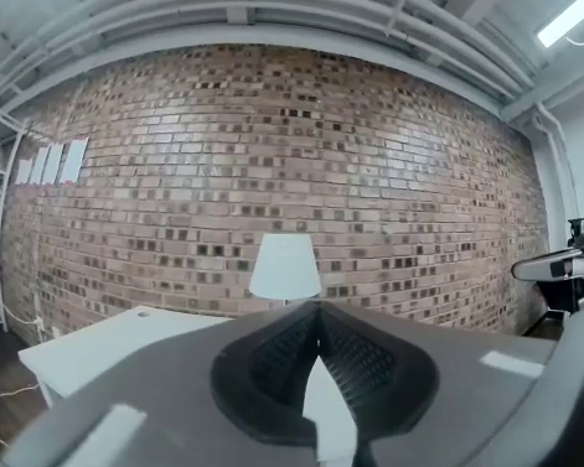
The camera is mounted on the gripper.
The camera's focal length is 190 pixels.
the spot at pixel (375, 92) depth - 928 mm.
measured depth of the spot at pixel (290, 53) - 906 mm.
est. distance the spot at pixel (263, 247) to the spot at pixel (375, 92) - 1192 mm.
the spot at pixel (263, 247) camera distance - 536 mm.
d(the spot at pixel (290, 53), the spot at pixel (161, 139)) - 964 mm.
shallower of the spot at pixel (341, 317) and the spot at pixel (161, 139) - The spot at pixel (341, 317).
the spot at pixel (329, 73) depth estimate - 914 mm.
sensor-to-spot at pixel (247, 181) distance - 842 mm.
